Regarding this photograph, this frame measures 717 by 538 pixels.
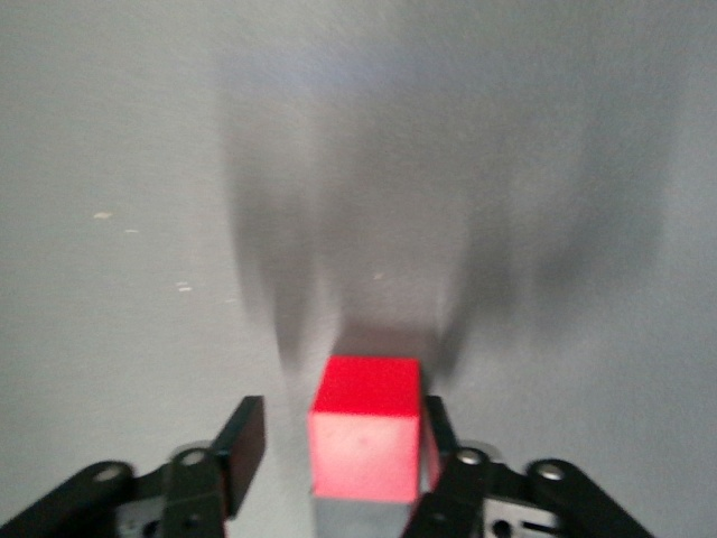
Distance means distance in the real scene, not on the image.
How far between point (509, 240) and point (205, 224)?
0.351 feet

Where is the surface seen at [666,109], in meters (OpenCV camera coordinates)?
(0.092, -0.049, 0.130)

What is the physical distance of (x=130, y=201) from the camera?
157 millimetres

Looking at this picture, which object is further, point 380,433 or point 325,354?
point 325,354

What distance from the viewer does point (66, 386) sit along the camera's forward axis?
18.5cm

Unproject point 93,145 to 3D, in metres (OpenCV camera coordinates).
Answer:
(-0.095, -0.044, 0.152)

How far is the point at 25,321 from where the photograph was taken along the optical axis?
17.7 cm

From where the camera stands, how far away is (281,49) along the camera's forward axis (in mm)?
136

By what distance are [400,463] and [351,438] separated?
0.018m

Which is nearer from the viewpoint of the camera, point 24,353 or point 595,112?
point 595,112

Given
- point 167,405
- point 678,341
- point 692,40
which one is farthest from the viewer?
point 167,405

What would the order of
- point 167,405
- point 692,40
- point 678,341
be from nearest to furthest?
point 692,40 < point 678,341 < point 167,405

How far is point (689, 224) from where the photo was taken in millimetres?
139

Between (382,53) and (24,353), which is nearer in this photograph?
(382,53)

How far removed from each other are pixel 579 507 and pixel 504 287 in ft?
0.244

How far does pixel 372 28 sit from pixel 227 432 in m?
0.131

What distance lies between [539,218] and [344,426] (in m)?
0.093

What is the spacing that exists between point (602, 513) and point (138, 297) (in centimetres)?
16.4

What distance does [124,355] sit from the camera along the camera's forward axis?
0.581ft

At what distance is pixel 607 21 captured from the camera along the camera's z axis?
12.5 centimetres

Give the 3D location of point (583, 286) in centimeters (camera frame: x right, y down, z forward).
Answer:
(7.6, 0.5, 14.9)

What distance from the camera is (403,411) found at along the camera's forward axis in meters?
0.137

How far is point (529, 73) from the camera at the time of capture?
0.131m
